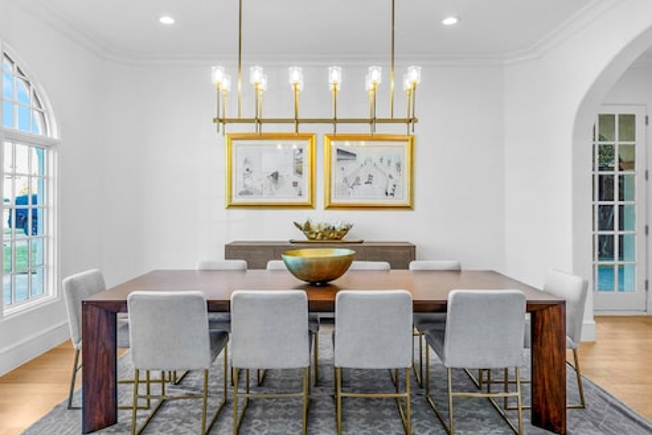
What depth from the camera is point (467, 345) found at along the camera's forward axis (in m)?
2.52

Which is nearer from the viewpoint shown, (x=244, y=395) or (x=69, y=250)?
(x=244, y=395)

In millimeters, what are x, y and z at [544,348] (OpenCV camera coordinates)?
(1202, 718, 2583)

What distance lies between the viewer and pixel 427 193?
520 cm

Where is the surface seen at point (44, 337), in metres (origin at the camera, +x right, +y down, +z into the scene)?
(-2.38, 1.01, 4.21)

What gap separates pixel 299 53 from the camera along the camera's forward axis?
5048mm

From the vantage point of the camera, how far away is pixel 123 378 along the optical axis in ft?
11.7

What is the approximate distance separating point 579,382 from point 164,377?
2690 mm

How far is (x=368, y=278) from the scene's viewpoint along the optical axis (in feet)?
10.6

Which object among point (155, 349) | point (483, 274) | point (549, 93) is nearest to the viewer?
point (155, 349)

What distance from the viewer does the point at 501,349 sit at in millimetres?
2499

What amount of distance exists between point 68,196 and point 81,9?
5.52 ft

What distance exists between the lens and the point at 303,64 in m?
5.18

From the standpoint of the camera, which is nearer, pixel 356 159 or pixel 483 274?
pixel 483 274

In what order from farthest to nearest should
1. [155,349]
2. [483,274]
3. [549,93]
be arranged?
[549,93]
[483,274]
[155,349]

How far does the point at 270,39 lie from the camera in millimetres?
4604

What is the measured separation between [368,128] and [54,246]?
3261 millimetres

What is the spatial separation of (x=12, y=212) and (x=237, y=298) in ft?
8.64

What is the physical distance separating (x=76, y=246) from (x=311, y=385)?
2.85 m

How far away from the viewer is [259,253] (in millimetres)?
4865

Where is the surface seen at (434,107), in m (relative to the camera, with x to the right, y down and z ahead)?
(1.21, -1.22, 5.16)

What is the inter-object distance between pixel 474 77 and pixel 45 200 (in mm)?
4452
